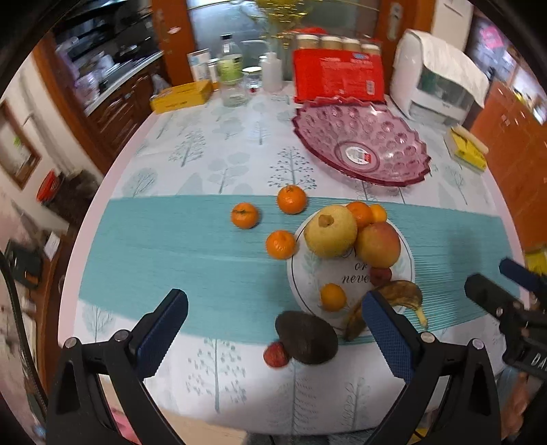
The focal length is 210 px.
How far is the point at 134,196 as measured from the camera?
0.366 metres

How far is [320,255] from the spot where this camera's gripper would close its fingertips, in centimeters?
15.0

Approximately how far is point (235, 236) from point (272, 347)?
0.169m

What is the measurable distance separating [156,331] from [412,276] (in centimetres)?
33.7

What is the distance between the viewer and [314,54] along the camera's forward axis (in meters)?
0.380

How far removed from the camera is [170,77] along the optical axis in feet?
1.933

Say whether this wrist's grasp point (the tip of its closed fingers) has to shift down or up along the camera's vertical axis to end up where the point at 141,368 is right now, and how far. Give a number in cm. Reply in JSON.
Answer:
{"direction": "down", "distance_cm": 1.7}

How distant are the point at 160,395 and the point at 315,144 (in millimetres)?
494

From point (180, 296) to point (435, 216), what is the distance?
433 millimetres

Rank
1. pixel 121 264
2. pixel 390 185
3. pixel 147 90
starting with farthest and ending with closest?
pixel 147 90 → pixel 121 264 → pixel 390 185

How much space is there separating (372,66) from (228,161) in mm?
494

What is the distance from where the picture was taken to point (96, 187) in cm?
108.2

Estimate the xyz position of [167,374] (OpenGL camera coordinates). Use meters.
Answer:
(-0.148, -0.200, -0.218)

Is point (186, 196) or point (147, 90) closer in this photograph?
point (186, 196)

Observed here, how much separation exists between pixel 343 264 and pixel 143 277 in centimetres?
31.0

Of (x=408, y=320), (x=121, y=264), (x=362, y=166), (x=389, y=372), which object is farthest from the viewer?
(x=362, y=166)

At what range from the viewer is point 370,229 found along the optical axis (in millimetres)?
248

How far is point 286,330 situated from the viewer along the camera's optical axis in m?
0.214

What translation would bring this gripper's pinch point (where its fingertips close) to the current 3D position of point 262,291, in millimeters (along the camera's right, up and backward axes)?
(-13, -45, -145)

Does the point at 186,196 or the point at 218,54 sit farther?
the point at 218,54

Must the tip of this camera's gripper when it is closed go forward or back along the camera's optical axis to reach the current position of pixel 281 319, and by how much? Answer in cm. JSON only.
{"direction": "forward", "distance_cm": 9.8}

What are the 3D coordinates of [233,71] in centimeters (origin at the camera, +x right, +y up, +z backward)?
(-11.7, 48.4, -48.9)

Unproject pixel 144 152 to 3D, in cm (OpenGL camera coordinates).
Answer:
(-32.3, 20.2, -43.4)

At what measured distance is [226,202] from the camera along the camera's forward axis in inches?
13.63

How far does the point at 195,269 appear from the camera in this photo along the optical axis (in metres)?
0.292

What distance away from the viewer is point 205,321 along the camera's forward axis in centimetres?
25.7

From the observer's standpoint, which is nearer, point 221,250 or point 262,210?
point 221,250
